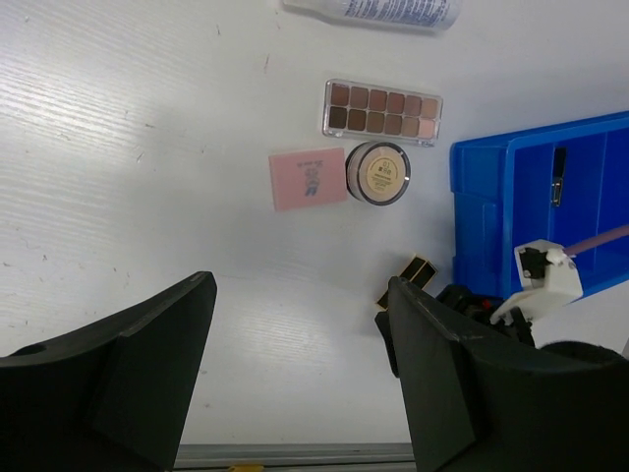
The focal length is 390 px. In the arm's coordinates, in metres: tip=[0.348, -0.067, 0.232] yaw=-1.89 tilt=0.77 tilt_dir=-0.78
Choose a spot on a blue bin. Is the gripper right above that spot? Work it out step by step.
Blue bin: pixel (537, 211)
Where the gripper would land: (212, 210)
Gap right in the image ≈ 0.359 m
Gap up in the image ≈ -0.011 m
Image right, in the arm's axes = (cos(yaw), sin(yaw)) = (cos(-1.89), sin(-1.89)) = (-0.314, -0.949)
Image up, in the arm's axes = (-sin(yaw), cos(yaw)) = (0.949, -0.314)
Move = gap right × image right + gap up × image up = 0.359 × (-0.314, -0.949) + (-0.011) × (0.949, -0.314) = (-0.123, -0.337) m
Target = tip + move = (0.348, -0.067) + (-0.123, -0.337) = (0.225, -0.404) m
Length of the move = √((-0.123)² + (-0.337)²) = 0.359 m
Lined up (within 0.02 m)? 0.359 ≥ 0.02, so no
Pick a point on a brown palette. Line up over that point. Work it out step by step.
Brown palette: pixel (383, 112)
Where the gripper would land: (212, 210)
Gap right in the image ≈ 0.170 m
Gap up in the image ≈ 0.092 m
Image right, in the arm's axes = (cos(yaw), sin(yaw)) = (cos(-1.89), sin(-1.89)) = (-0.314, -0.949)
Image up, in the arm's axes = (-sin(yaw), cos(yaw)) = (0.949, -0.314)
Move = gap right × image right + gap up × image up = 0.170 × (-0.314, -0.949) + 0.092 × (0.949, -0.314) = (0.034, -0.190) m
Target = tip + move = (0.348, -0.067) + (0.034, -0.190) = (0.382, -0.257) m
Length of the move = √(0.034² + (-0.190)²) = 0.193 m
Lined up before the move (within 0.02 m)? 0.193 ≥ 0.02, so no
